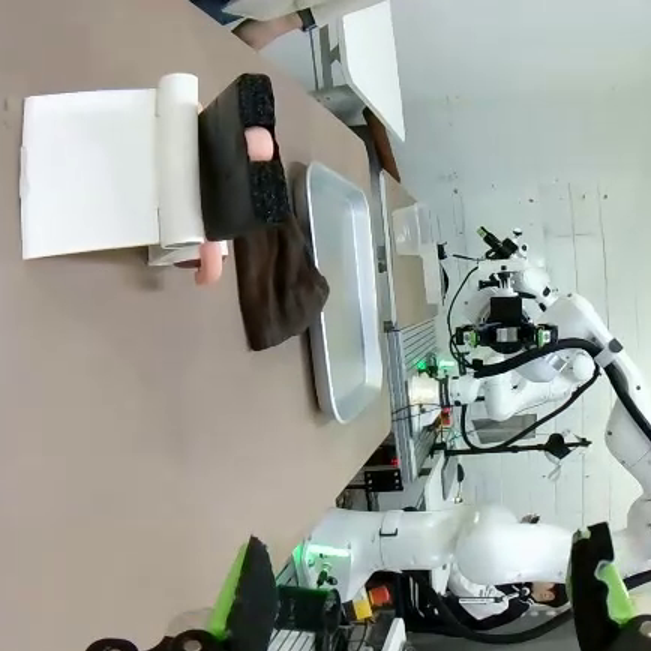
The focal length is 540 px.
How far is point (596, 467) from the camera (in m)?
3.667
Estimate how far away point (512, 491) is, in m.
3.834
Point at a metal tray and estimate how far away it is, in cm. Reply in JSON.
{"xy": [329, 203], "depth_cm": 81.3}
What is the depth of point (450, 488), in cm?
279.6
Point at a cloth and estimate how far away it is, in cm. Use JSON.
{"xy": [282, 291], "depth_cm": 59.0}
